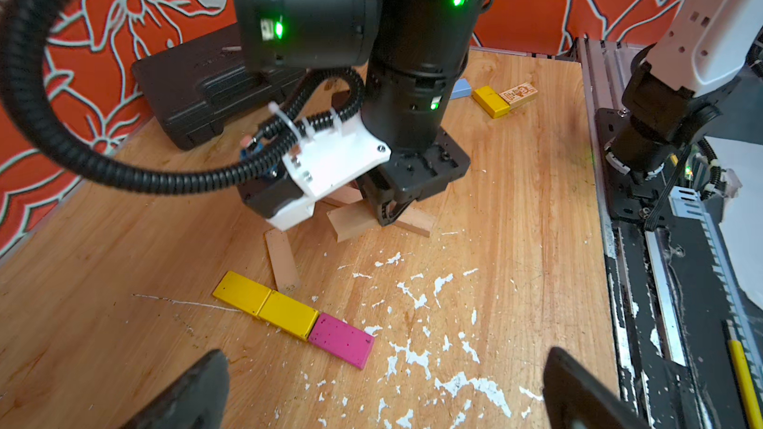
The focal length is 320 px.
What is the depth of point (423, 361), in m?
0.315
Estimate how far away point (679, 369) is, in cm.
30.4
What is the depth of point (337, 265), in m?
0.377
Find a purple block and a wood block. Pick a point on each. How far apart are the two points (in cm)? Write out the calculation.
Purple block: pixel (335, 336), depth ≈ 31.8 cm
Wood block: pixel (294, 316), depth ≈ 33.1 cm
Difference in the image plane ≈ 4.7 cm
Depth difference = 33.1 − 31.8 = 1.3 cm
Distance = √(difference in the image plane² + depth difference²) = √(4.7² + 1.3²) = 4.9 cm
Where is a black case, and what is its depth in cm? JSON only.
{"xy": [197, 83], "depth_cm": 48.7}
